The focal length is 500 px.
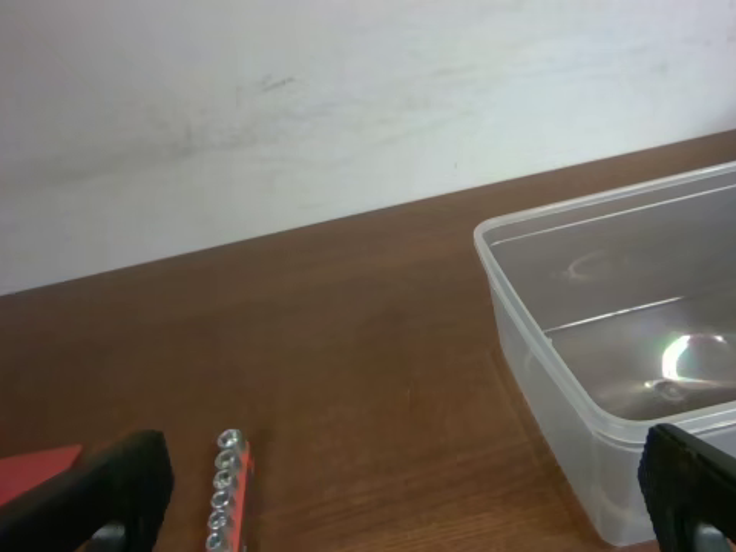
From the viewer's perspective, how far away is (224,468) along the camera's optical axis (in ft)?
0.980

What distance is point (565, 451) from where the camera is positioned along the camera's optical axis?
0.826 feet

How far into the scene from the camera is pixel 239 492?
29.0 cm

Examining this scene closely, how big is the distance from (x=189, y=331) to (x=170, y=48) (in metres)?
0.294

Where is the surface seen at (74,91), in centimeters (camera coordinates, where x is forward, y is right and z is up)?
(54.1, -30.4, 19.2)

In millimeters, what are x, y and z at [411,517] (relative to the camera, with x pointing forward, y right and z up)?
(267, 24, -131)

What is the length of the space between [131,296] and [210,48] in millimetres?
279

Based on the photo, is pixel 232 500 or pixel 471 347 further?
pixel 471 347

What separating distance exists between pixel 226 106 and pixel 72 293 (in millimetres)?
282

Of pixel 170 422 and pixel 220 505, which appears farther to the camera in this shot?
pixel 170 422

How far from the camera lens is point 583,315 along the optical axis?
35.7 centimetres

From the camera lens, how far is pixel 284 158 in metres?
0.592

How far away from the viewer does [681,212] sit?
32.3cm

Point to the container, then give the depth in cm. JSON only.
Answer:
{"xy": [715, 331], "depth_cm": 32.7}

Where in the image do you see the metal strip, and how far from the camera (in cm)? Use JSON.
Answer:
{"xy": [226, 494], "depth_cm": 28.5}

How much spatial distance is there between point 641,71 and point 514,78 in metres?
0.162

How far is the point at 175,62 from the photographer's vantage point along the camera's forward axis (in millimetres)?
536

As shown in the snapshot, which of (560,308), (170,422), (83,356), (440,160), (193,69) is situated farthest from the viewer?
(440,160)

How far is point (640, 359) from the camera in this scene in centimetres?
32.3
